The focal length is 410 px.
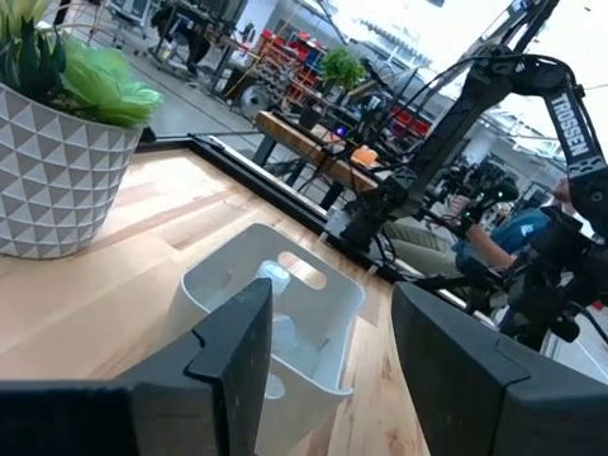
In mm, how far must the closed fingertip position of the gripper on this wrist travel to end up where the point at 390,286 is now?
659

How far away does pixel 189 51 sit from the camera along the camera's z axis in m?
4.444

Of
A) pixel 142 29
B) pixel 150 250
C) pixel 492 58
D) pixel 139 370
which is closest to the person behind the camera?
pixel 139 370

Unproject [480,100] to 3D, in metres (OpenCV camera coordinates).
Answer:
(0.278, -0.200, 0.647)

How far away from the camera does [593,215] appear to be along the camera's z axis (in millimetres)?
530

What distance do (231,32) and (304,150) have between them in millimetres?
3437

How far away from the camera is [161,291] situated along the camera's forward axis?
1.242 ft

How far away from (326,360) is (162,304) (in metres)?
0.156

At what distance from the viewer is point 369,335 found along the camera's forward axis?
538 mm

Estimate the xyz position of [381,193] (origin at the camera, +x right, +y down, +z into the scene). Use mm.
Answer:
(138, -62, 733)

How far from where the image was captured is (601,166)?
0.526m

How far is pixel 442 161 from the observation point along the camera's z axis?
700mm

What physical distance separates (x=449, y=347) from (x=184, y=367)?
4.6cm

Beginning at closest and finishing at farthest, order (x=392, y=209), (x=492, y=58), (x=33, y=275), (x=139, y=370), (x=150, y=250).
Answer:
(x=139, y=370)
(x=33, y=275)
(x=150, y=250)
(x=492, y=58)
(x=392, y=209)

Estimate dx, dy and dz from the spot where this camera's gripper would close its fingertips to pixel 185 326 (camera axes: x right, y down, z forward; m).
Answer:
(-0.083, 0.041, 0.145)

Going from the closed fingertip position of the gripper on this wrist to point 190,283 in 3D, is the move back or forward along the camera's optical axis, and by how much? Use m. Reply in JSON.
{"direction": "forward", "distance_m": 0.204}

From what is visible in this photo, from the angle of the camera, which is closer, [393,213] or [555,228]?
[555,228]

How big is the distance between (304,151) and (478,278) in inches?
40.86

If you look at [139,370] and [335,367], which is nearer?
[139,370]

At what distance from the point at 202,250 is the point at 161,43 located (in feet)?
15.372

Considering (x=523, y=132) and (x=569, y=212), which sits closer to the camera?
(x=569, y=212)

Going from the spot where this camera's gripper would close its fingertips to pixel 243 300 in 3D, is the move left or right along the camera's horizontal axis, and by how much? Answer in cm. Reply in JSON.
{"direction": "left", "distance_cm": 2.3}

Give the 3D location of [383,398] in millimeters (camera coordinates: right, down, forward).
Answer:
(84, 180, 432)

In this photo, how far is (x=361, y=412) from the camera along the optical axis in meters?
0.391

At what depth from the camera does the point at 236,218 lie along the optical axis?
2.020 ft

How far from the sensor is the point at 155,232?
18.11 inches

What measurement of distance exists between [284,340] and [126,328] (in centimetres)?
15.1
